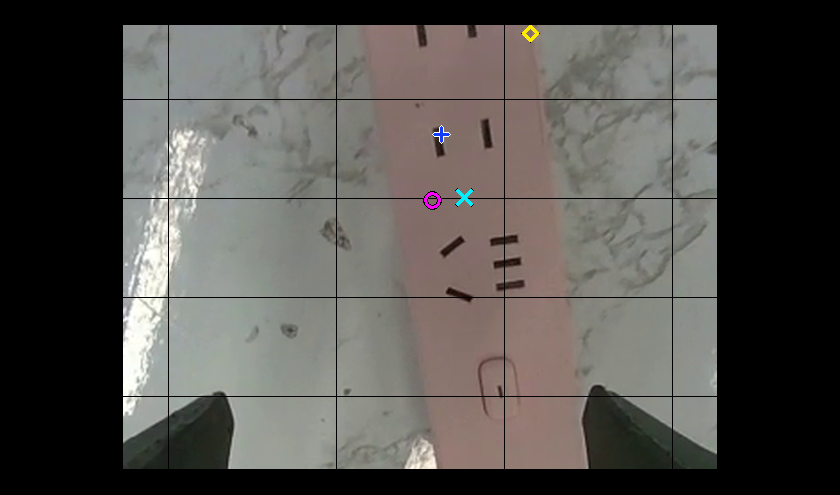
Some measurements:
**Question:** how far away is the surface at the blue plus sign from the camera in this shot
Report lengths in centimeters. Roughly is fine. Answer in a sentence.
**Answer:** The distance from the camera to the surface at the blue plus sign is 19 cm.

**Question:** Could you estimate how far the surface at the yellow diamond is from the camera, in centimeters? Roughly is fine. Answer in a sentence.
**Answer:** The camera is separated from the surface at the yellow diamond by 18 cm.

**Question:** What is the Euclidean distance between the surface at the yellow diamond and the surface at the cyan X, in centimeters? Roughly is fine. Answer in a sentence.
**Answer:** The estimated distance from the surface at the cyan X to the surface at the yellow diamond is 4 cm.

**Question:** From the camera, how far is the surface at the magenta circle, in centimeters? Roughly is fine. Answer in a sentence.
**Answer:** The estimated depth of the surface at the magenta circle from the camera is 19 cm.

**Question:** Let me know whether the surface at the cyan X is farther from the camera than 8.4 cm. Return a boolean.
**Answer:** true

